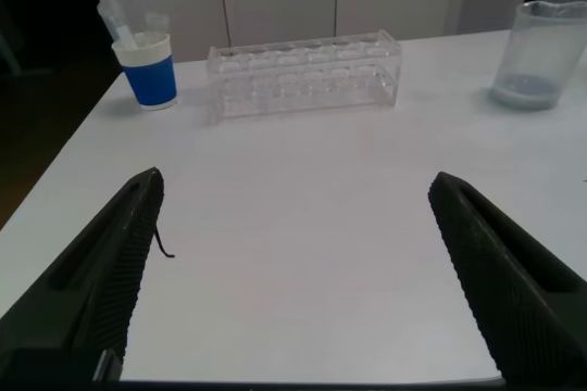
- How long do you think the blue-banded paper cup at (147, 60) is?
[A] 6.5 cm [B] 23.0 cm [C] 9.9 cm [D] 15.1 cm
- [C] 9.9 cm
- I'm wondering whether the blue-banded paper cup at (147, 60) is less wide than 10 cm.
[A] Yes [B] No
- [A] Yes
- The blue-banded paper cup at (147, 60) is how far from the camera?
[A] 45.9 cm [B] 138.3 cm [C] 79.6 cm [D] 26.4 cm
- [A] 45.9 cm
